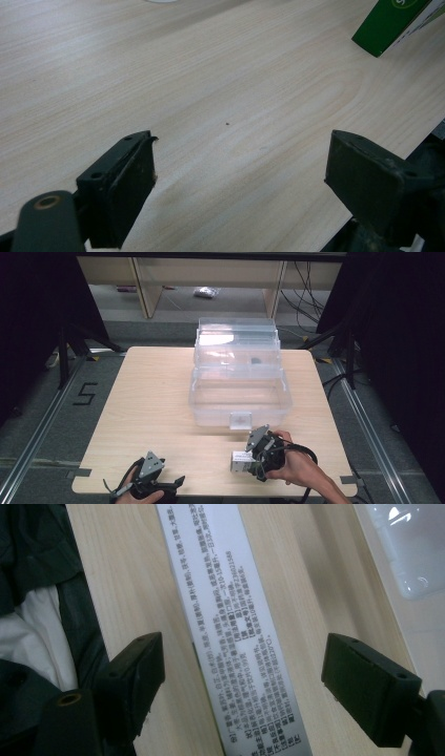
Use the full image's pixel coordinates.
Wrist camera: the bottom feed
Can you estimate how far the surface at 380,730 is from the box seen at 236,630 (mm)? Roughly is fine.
~55 millimetres.
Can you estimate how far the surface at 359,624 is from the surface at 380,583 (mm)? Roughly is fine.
~38 millimetres.
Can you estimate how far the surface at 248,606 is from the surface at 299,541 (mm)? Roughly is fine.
~134 millimetres.
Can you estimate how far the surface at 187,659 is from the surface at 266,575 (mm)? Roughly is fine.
~87 millimetres.
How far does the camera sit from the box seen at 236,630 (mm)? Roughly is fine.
~72 millimetres.
